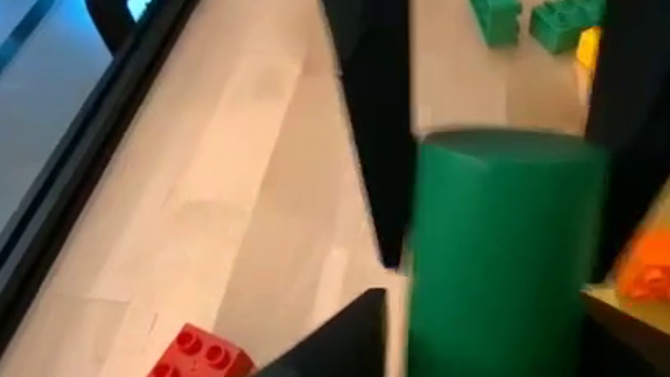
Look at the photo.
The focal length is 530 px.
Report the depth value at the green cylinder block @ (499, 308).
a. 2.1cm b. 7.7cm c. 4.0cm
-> b
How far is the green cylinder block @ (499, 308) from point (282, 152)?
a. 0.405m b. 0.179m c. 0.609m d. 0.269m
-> d
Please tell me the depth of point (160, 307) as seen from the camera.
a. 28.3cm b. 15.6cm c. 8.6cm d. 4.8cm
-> a
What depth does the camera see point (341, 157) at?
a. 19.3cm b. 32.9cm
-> b
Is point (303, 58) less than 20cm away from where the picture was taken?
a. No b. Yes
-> a
